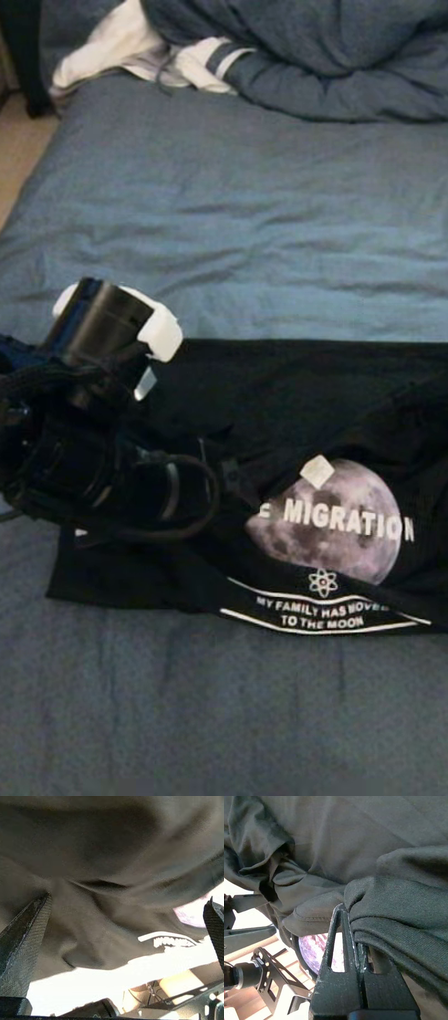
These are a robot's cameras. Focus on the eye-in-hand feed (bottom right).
What's the z-distance of pixel (291, 985) from the camera? No need to be exact.
=> 0.58 metres
What's the straight distance from pixel (245, 932) over to pixel (286, 880)? No need to be exact.
=> 0.08 metres
What distance is there between pixel (247, 969) and pixel (270, 898)? No need to be exact.
=> 0.46 metres
What's the depth to pixel (247, 969)? No need to be exact.
=> 0.63 metres
Quick check: how far is pixel (280, 985) from pixel (270, 861)? No need to be exact.
=> 0.47 metres
